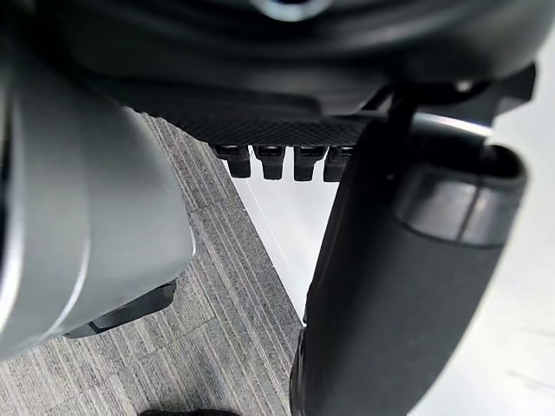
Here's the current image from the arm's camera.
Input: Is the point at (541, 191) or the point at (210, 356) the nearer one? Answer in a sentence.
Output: Depth-wise, of the point at (541, 191) and the point at (210, 356), the nearer is the point at (541, 191).
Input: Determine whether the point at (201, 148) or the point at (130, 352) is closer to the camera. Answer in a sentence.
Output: Comparing the point at (201, 148) with the point at (130, 352), the nearer to the camera is the point at (130, 352).
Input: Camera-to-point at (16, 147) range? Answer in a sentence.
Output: The range from the camera to the point at (16, 147) is 1.9 in.
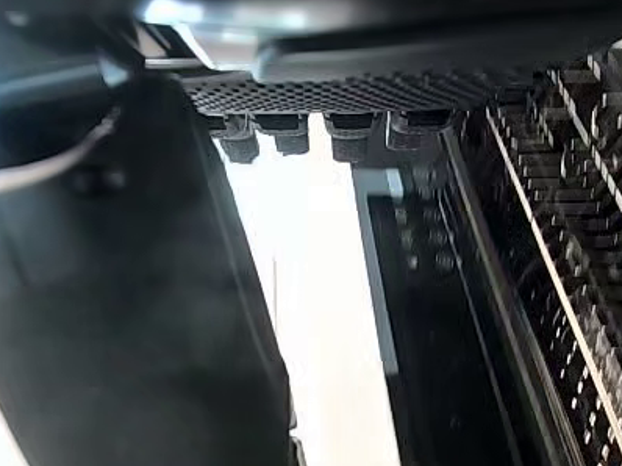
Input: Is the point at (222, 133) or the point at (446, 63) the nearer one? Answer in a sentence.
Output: Depth-wise, of the point at (222, 133) and the point at (446, 63), the nearer is the point at (446, 63).
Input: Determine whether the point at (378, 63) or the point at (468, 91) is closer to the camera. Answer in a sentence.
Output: Comparing the point at (378, 63) with the point at (468, 91), the nearer to the camera is the point at (378, 63).
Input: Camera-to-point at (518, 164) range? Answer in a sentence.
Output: The range from the camera to the point at (518, 164) is 19.0 in.
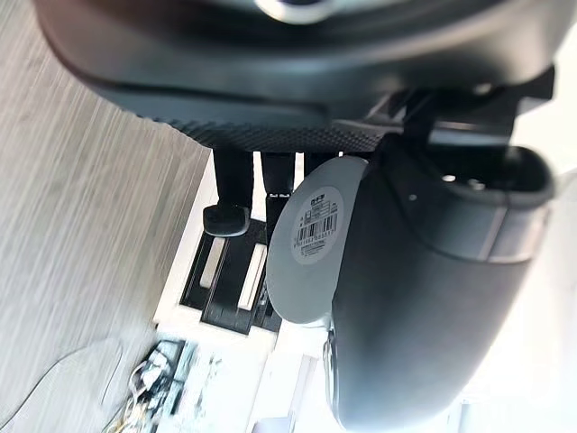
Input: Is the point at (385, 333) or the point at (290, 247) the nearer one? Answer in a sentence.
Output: Depth-wise, of the point at (385, 333) and the point at (290, 247), the nearer is the point at (385, 333).
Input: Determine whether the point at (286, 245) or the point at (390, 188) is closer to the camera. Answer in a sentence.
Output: Comparing the point at (286, 245) with the point at (390, 188), the nearer to the camera is the point at (390, 188).
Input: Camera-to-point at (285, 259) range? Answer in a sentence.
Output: The range from the camera to the point at (285, 259) is 4.2 in.
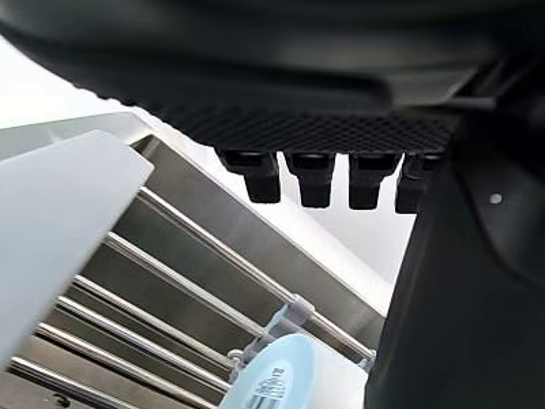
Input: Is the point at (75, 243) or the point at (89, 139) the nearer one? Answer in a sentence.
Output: Depth-wise, of the point at (75, 243) and the point at (89, 139), the nearer is the point at (75, 243).
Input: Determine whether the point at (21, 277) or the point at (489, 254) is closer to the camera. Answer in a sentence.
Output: Comparing the point at (21, 277) with the point at (489, 254), the nearer to the camera is the point at (489, 254).
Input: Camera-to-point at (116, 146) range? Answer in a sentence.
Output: The range from the camera to the point at (116, 146) is 7.8 in.
